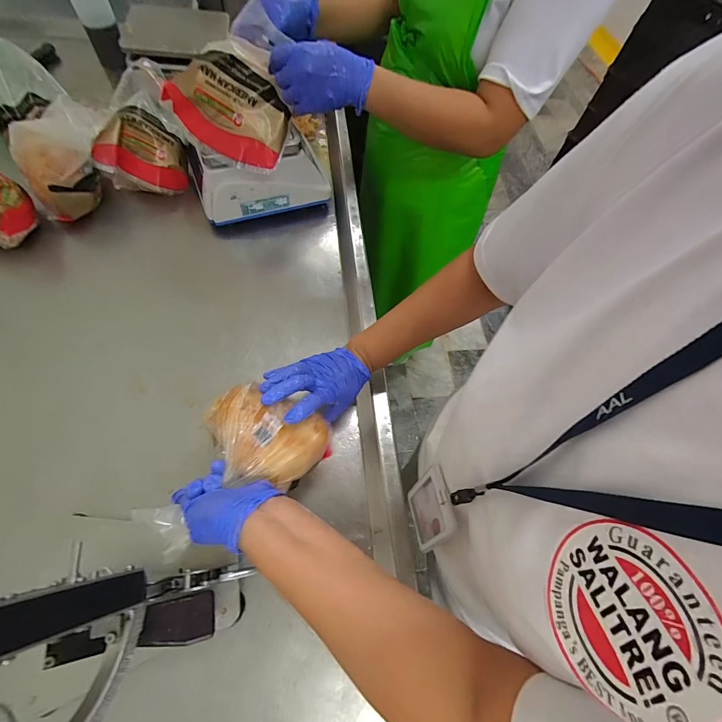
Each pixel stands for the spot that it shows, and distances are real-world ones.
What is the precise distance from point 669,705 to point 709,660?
0.03 m

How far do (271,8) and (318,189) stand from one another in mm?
279

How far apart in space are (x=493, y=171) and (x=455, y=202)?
0.09m

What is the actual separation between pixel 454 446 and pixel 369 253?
0.72 m

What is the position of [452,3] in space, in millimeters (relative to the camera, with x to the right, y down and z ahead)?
(138, -536, 518)

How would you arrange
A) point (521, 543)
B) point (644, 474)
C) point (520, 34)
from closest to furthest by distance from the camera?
1. point (644, 474)
2. point (521, 543)
3. point (520, 34)

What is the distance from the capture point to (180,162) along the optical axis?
0.71 m

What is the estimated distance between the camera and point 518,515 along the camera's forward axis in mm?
229

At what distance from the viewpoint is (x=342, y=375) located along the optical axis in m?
0.48

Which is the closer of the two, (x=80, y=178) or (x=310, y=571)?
(x=310, y=571)

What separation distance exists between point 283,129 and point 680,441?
66.6 cm

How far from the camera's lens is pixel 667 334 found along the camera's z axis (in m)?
0.16

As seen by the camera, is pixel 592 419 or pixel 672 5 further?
pixel 672 5

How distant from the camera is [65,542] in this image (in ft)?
1.37

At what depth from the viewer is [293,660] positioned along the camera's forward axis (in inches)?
16.32

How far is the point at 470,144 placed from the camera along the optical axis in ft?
1.83

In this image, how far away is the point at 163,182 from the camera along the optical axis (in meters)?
0.71

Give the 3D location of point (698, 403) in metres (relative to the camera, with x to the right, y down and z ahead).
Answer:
(0.139, 0.018, 0.142)

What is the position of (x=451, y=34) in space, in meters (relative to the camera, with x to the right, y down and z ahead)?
(0.148, -0.531, 0.561)

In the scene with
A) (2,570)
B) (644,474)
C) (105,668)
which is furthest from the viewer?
(2,570)

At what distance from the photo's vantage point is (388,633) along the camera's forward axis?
0.25m

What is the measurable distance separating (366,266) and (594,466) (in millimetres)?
566

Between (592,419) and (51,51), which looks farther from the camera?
(51,51)
